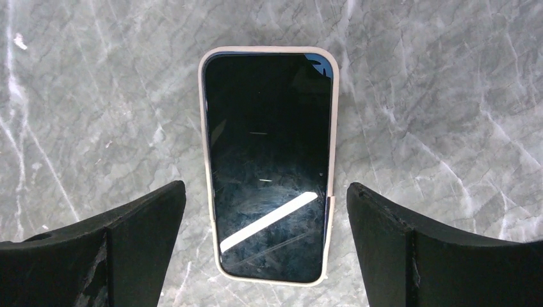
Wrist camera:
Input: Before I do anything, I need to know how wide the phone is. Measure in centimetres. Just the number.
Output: 7.5
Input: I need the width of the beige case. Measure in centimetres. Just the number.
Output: 7.6
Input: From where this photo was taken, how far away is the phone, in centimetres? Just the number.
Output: 14.7
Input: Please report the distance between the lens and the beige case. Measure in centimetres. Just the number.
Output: 14.3
